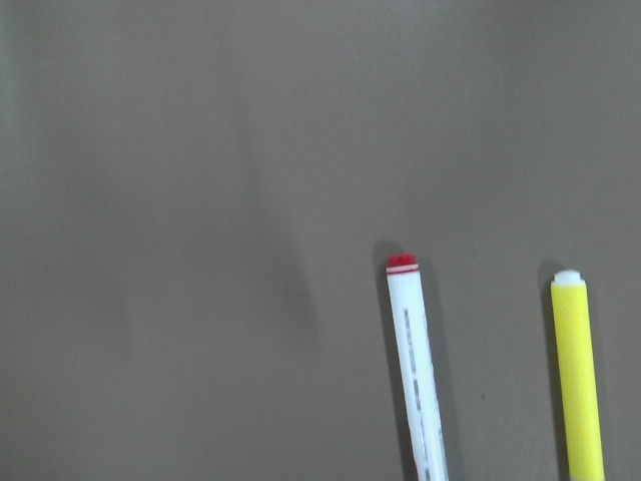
Q: dist point (x=19, y=298) to point (x=473, y=405) (cm)? Format: JSON
A: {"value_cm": 22.5}
Q: What depth does the camera see point (x=518, y=218) at (cm)? Format: JSON
A: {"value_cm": 23.3}
Q: how far is it point (x=47, y=149) to point (x=509, y=381)
Use cm. Format: JSON
A: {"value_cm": 25.2}
Q: Find the depth of point (x=458, y=175). Use cm. Format: JSON
A: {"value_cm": 23.2}
Q: How far is point (x=518, y=218) to point (x=458, y=175) (cm)? Format: JSON
A: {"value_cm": 3.7}
